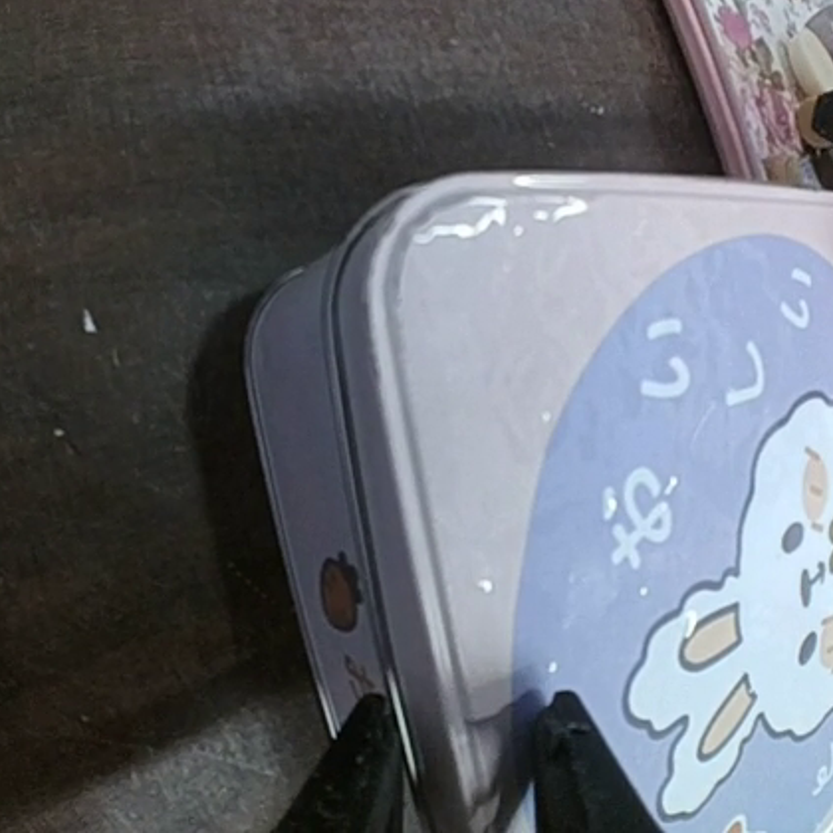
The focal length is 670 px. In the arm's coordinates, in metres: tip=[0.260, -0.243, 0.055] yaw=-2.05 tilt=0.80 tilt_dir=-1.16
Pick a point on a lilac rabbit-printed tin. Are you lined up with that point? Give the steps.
Lilac rabbit-printed tin: pixel (661, 476)
Going straight down, the gripper lands at: (466, 723)
Gap right in the picture ≈ 0.034 m
Gap up in the picture ≈ 0.038 m
Picture right, in the arm's axes = (cos(yaw), sin(yaw)) = (cos(-2.05), sin(-2.05)) = (-0.461, -0.887)
Picture up, in the arm's axes = (-sin(yaw), cos(yaw)) = (0.887, -0.461)
Move = gap right × picture right + gap up × picture up = 0.034 × (-0.461, -0.887) + 0.038 × (0.887, -0.461) = (0.018, -0.048) m
New position = tip + move = (0.260, -0.243) + (0.018, -0.048) = (0.278, -0.291) m
Distance to move = √(0.018² + (-0.048)²) = 0.051 m
Lined up (within 0.02 m)? 0.051 ≥ 0.02, so no
